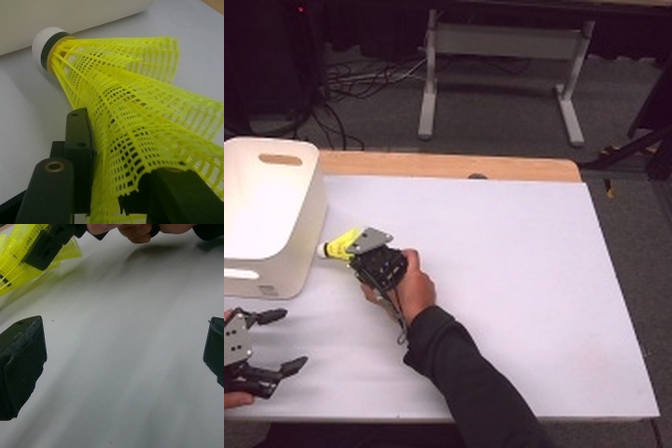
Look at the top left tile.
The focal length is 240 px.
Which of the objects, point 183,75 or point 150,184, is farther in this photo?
point 183,75

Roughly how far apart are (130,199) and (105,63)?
0.191 feet

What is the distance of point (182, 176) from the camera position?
0.218 ft

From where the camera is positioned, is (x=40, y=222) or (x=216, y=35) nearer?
(x=40, y=222)

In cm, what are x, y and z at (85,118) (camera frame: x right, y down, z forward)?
(-1.0, 0.2, 8.8)

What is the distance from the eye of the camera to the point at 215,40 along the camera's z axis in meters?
0.251

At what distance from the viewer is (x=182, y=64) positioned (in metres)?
0.214

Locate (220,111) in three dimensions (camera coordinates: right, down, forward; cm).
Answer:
(7.7, -0.1, 18.3)

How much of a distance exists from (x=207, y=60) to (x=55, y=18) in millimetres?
140

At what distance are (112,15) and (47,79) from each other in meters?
0.084

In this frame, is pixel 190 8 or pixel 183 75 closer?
pixel 183 75

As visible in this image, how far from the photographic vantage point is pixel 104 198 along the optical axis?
7.5 cm

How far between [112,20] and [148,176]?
17.1 centimetres

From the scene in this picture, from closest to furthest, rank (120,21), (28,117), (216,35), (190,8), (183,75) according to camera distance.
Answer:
(28,117), (183,75), (120,21), (216,35), (190,8)

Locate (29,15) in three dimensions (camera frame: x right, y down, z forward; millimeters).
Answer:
(-51, -60, 142)

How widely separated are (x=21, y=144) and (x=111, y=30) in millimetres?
134

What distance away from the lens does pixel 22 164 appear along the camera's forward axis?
12.4 centimetres

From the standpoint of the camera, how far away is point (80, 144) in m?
0.075

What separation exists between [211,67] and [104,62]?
147 mm

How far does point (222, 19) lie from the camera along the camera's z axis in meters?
0.282

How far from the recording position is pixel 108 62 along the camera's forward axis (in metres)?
0.105

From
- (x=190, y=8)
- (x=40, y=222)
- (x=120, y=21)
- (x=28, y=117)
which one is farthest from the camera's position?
(x=190, y=8)

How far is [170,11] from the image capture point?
26.2 centimetres
